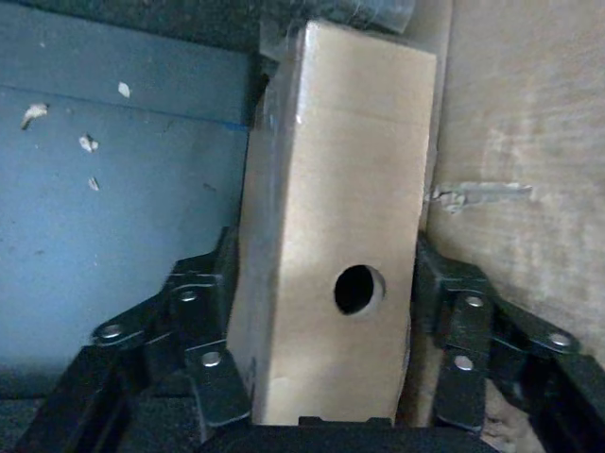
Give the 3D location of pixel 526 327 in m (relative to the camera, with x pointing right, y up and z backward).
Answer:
(0.056, -0.025, -0.103)

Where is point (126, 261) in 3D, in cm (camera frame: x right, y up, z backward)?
(-10.8, -2.2, -25.2)

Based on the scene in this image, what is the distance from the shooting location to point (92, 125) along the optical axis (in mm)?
234

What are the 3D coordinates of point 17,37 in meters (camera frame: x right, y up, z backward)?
(-0.146, 0.097, -0.210)

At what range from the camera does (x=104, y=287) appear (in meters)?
0.250

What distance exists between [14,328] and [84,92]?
144 mm

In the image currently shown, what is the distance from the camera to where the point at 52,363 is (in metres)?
0.249

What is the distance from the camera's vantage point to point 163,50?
0.756 ft

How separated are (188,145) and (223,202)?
0.041 meters

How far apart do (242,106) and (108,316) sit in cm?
15.4

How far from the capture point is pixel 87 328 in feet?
0.826

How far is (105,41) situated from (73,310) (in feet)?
0.514

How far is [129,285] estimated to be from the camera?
10.03 inches

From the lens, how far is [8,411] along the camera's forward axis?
0.767 feet

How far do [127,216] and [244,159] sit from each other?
0.260 feet

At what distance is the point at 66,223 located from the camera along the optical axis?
0.239m

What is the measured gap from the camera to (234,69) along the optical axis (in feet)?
0.798

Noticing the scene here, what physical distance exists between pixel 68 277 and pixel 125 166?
75 mm
